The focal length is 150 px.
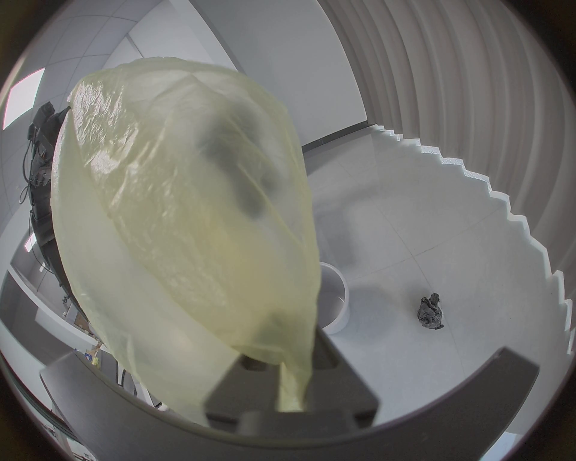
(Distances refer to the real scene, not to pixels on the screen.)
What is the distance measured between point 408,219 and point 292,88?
179.1 centimetres

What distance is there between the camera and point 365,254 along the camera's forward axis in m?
0.686

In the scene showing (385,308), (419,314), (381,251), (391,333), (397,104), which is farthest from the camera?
(397,104)

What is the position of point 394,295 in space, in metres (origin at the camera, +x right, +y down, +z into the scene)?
(0.417, 0.251, 0.508)

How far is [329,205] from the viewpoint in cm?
103.3

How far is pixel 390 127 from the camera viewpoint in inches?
50.02

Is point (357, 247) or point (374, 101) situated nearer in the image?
point (357, 247)

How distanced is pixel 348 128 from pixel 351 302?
202.9cm

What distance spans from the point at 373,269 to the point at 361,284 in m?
0.085

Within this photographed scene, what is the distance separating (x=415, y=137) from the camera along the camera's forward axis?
1.006m

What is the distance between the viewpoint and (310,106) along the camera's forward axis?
151.9 cm

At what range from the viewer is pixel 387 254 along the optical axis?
0.629m

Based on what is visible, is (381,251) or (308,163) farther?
(308,163)

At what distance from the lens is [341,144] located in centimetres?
162.8

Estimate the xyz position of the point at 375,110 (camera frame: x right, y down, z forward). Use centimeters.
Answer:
(99.9, -136.8, 135.0)

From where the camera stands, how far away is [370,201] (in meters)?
0.879

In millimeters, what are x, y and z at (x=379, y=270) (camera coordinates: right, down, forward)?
(395, 172, 605)

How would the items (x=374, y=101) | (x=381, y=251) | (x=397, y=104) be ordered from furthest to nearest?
1. (x=374, y=101)
2. (x=397, y=104)
3. (x=381, y=251)

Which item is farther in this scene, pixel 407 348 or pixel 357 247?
pixel 357 247

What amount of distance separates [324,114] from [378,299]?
6.478ft

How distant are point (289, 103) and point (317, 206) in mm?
1380

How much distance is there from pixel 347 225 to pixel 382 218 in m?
0.196

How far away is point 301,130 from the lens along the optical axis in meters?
1.715
